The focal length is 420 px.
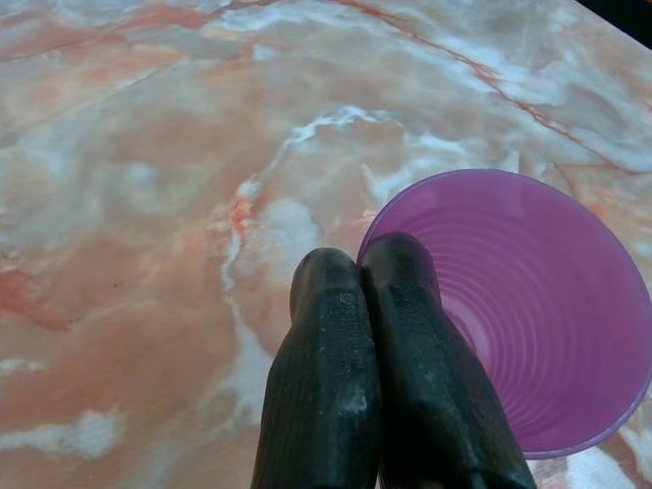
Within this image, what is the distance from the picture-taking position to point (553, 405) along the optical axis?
0.114 m

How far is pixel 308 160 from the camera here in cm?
25.1

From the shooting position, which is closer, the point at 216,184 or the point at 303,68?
the point at 216,184

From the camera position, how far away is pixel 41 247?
0.202 m

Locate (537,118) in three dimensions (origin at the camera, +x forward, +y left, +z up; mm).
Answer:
(300, -154, 92)

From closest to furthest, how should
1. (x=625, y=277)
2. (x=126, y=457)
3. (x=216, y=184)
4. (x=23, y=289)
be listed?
(x=625, y=277) → (x=126, y=457) → (x=23, y=289) → (x=216, y=184)

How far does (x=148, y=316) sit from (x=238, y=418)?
0.063 meters

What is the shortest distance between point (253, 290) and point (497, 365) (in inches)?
4.39

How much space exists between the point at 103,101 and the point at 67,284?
14.2 centimetres

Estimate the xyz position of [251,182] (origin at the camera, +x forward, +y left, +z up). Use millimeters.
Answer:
(237, 45, 35)

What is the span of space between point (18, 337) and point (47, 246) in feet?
0.159

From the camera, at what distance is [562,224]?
123mm

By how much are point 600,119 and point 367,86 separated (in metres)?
0.179

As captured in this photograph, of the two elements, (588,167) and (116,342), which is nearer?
(116,342)

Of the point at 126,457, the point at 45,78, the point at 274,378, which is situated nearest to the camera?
the point at 274,378

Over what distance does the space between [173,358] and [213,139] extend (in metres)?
0.141

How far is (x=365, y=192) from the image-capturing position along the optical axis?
24.0cm

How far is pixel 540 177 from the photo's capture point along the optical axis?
261mm

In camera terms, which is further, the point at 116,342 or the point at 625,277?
the point at 116,342

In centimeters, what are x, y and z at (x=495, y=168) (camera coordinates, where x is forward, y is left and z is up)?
(26.2, -10.7, 4.8)

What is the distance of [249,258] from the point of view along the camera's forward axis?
0.679 ft

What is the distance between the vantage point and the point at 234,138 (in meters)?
0.259

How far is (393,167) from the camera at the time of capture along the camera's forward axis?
0.833 feet
